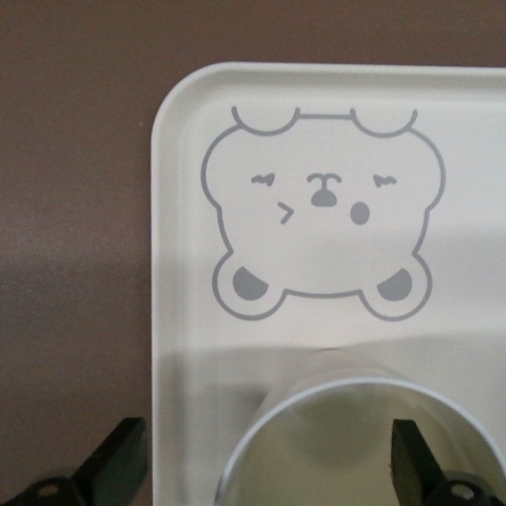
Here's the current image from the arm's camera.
> Is the arm lined up on the cup, give or take 4.4 centimetres? Reply YES or NO.
YES
> What distance is the tray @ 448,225 from the robot's fingertips?
11.7 centimetres
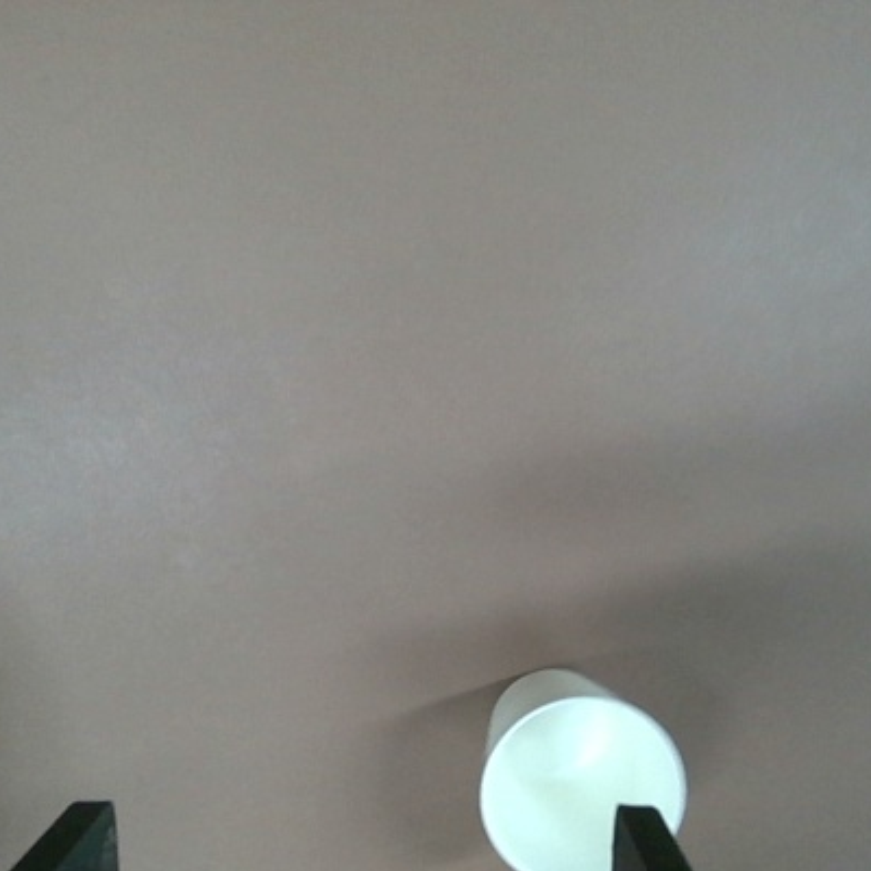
> Is the arm lined up on the cup, give or take 4 centimetres? Reply YES or NO.
NO
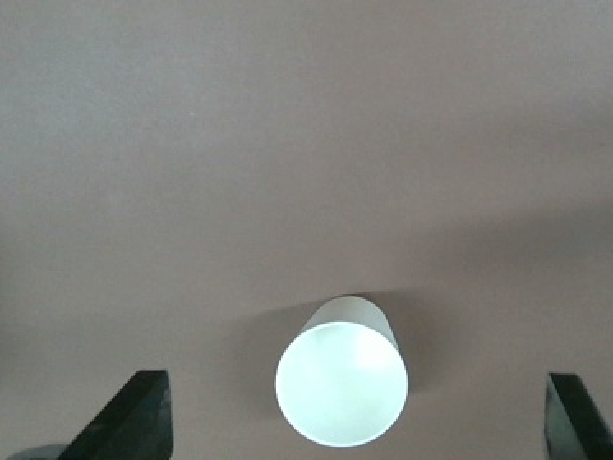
> Is the arm lined up on the cup @ 344,372, give or take 5 centimetres? Reply YES or NO.
NO
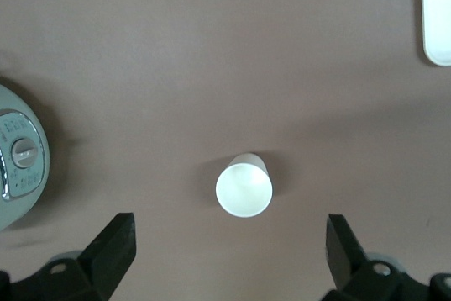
> Is the arm lined up on the cup, give or take 3 centimetres? Reply YES or NO.
NO
